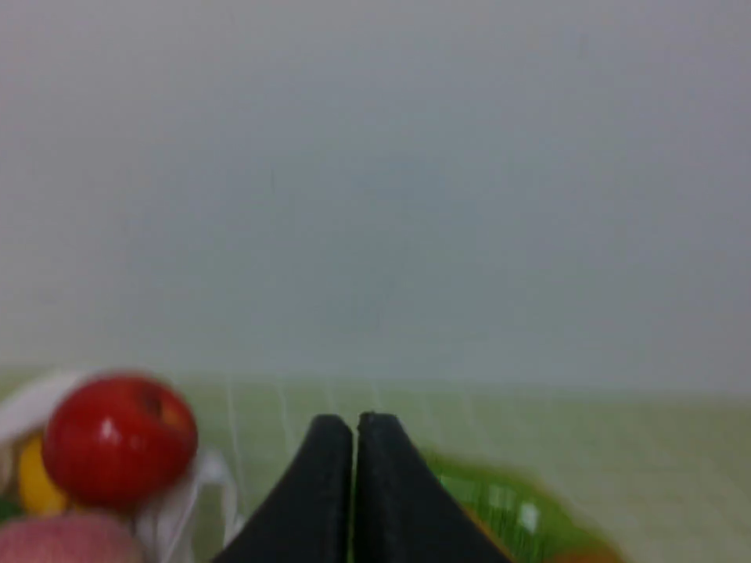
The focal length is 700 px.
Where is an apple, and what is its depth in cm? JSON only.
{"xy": [118, 439], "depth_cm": 35.6}
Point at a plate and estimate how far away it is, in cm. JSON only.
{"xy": [503, 500], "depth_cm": 55.5}
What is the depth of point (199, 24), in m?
0.472
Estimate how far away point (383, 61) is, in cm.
51.3
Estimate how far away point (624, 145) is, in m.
0.602
